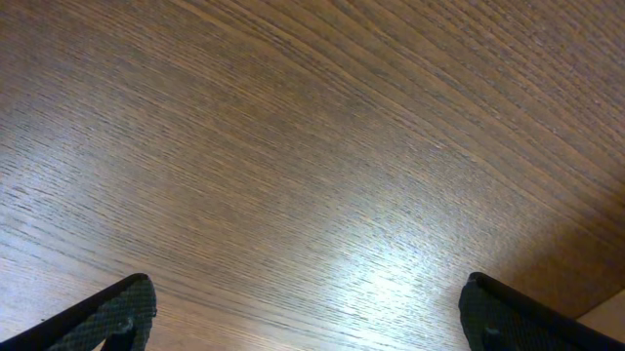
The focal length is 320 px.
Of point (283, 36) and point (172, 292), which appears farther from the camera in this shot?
point (172, 292)

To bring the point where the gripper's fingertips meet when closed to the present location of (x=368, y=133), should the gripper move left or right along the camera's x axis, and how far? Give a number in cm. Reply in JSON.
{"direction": "right", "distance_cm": 2.8}

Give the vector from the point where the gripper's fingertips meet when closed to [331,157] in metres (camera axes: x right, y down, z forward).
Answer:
(0.010, -0.044, 0.070)

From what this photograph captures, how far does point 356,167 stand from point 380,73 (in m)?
0.049

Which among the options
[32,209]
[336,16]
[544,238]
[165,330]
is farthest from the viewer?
[165,330]

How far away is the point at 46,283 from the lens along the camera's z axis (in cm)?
19.4

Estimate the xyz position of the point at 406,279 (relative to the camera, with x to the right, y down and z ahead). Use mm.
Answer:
(61, 68, 208)

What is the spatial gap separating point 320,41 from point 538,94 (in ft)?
0.363

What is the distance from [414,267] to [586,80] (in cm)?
13.5

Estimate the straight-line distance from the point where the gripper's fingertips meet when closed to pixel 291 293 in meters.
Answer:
0.122

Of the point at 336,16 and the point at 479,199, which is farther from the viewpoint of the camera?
the point at 479,199

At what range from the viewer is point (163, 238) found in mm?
183

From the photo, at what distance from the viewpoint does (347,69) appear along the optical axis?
0.476 ft

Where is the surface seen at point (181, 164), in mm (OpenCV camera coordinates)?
(-68, -6, 162)

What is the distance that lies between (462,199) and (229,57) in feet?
0.477

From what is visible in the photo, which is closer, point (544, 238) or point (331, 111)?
point (331, 111)

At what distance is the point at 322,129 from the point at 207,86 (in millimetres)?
58

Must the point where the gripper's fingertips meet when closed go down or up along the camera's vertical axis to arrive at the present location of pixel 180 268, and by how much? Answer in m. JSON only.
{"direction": "down", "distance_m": 0.023}

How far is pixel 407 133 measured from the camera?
6.33 inches

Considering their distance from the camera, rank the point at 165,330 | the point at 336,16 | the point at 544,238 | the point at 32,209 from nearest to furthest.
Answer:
1. the point at 336,16
2. the point at 32,209
3. the point at 544,238
4. the point at 165,330

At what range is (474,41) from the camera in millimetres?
142

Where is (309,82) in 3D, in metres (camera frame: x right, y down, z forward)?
(-0.002, -0.044, 0.147)

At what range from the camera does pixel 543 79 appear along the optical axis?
0.498 feet

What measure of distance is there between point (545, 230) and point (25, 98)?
0.948ft

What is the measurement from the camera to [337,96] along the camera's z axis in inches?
5.92

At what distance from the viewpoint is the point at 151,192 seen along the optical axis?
16.9 cm

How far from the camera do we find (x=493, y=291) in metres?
0.079
